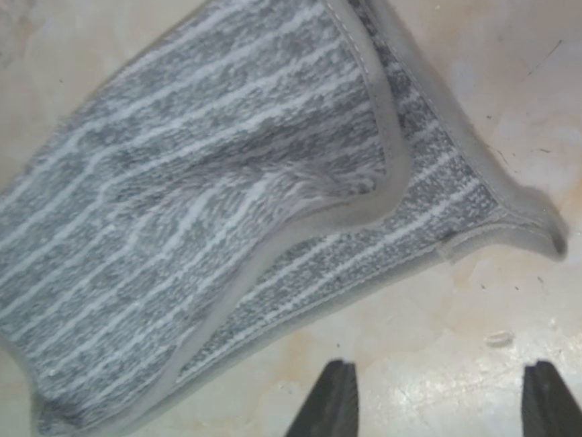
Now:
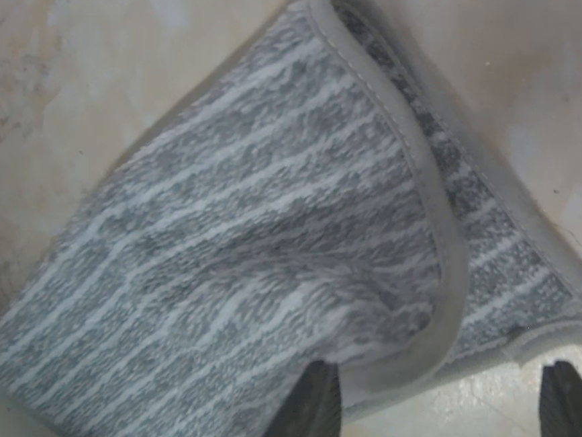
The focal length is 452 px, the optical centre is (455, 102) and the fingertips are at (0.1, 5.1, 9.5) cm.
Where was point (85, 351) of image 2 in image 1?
[49, 268]
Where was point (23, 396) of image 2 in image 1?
out of view
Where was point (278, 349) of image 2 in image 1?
[240, 244]
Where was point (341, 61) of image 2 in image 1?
out of view
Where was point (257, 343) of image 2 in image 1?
[221, 244]
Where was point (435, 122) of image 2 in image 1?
[391, 54]
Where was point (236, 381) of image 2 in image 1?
[197, 289]
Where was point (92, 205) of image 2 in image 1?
[73, 120]
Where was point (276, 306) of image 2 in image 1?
[242, 197]
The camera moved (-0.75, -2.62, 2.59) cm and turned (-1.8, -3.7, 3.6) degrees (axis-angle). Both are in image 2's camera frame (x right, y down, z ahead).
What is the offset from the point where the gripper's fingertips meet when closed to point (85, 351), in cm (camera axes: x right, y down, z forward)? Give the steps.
Match in image 1: (49, 268)
Lens distortion: small
With the camera's turn undone = (49, 268) rotated by (1.8, 3.7, -3.6) degrees = (113, 267)
Shift in y = 267 - 351 = -84 px
Pixels from centre = 267 - 102 = 165 px
Depth = (focal length * move down - pixels from centre * move ahead) / shift = (452 * (-2.62) - 165 * 2.59) / (-84) = (-1184.24 - 427.35) / (-84) = -1611.59 / (-84) = 19.2 cm
Right of the camera: about -15.8 cm
Down from the camera: about 9.9 cm
From the fingertips = (right, down, depth) - fingertips = (-15.8, 9.9, 19.2) - (0.1, 5.1, 9.5) = (-15.9, 4.8, 9.7) cm
Is that point where the fingertips would close? no
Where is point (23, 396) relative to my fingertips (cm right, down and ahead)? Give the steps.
Match in image 1: out of view, so can't triangulate
Estimated depth: about 21.2 cm
Right of the camera: about -20.4 cm
Down from the camera: about 12.9 cm
From the fingertips = (right, down, depth) - fingertips = (-20.4, 12.9, 21.2) - (0.1, 5.1, 9.5) = (-20.5, 7.8, 11.7) cm
Is that point where the fingertips would close? no
